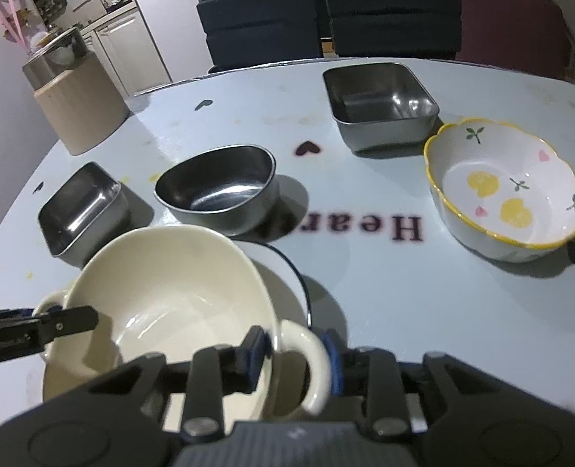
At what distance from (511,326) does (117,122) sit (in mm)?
610

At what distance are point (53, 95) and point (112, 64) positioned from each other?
213.1cm

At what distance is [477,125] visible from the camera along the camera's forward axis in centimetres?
25.1

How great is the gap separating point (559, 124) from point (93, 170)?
1.970 ft

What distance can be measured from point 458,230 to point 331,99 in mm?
197

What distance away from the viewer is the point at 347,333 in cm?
20.1

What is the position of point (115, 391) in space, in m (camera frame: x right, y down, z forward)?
(-0.046, 0.040, 0.067)

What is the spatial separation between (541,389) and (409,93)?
0.32 metres

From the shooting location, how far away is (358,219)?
257mm

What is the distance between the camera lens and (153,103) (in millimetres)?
513

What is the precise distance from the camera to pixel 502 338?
17.1 centimetres

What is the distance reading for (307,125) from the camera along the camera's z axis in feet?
1.17

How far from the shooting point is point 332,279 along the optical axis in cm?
22.9

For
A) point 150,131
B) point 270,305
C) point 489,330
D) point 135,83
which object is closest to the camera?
point 270,305

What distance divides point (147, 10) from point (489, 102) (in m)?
2.12

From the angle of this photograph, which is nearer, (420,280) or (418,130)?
(420,280)

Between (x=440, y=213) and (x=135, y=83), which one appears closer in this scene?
(x=440, y=213)

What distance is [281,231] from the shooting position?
10.48 inches

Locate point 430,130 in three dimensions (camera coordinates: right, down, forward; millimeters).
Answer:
(135, -101, 275)

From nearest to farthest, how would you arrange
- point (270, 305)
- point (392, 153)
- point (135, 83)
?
1. point (270, 305)
2. point (392, 153)
3. point (135, 83)

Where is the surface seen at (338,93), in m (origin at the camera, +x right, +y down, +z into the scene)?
(0.059, -0.170, 0.357)

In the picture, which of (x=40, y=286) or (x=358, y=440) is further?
(x=40, y=286)

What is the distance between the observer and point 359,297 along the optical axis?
0.22 metres
